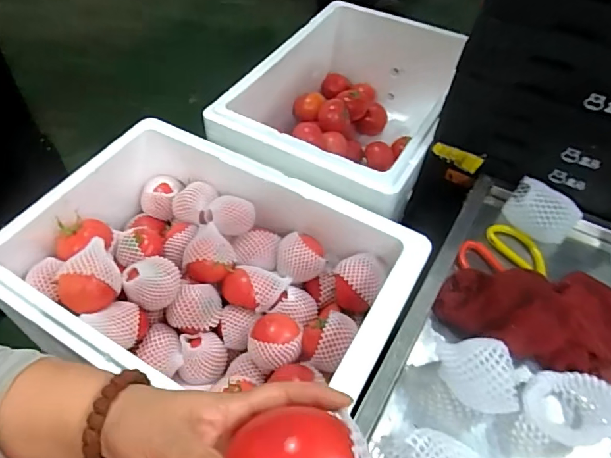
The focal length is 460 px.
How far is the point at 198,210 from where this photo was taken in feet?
2.38

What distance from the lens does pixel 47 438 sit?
0.28 m

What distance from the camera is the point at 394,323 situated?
0.56 m

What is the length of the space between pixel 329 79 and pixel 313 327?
702 mm

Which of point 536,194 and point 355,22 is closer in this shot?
point 536,194

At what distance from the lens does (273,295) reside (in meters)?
0.68

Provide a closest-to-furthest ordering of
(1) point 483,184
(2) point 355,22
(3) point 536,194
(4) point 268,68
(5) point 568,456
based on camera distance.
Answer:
(5) point 568,456, (3) point 536,194, (1) point 483,184, (4) point 268,68, (2) point 355,22

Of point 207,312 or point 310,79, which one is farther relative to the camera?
point 310,79

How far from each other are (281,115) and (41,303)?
24.22 inches

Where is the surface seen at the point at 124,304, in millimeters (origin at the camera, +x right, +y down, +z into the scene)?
(-245, 102, 612)

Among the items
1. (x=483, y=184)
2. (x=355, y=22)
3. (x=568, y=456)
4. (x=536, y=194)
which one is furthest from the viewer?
(x=355, y=22)

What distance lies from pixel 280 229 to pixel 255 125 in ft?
0.60

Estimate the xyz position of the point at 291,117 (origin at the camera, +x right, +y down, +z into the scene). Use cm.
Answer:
(-3.3, -25.0, 102.9)

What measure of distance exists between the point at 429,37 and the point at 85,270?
81.2 cm

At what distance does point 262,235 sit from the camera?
714 mm

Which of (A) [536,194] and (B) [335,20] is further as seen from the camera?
(B) [335,20]

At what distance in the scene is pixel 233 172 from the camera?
716mm

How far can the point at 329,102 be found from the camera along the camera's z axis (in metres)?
0.98

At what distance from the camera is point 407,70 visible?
1063 millimetres

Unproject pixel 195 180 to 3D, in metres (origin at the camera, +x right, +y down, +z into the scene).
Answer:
(-0.183, -0.081, 0.757)

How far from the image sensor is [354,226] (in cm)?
64.5

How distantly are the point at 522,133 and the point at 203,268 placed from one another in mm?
489

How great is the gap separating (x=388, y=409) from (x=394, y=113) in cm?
82.3
